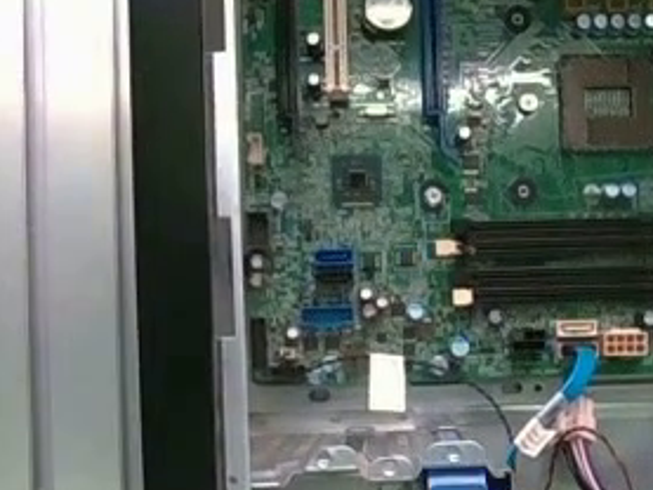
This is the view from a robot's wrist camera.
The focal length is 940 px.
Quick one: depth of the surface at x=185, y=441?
24.2 centimetres.
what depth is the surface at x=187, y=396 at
24.3 centimetres.
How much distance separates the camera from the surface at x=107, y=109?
43.4 centimetres.
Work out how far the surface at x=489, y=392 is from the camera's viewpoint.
39.5 centimetres.
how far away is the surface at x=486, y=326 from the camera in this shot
39.3 centimetres.
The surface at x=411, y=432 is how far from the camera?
34.3 centimetres.
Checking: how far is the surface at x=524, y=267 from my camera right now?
39.0 centimetres.
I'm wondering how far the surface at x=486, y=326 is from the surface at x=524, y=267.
3.0 centimetres.
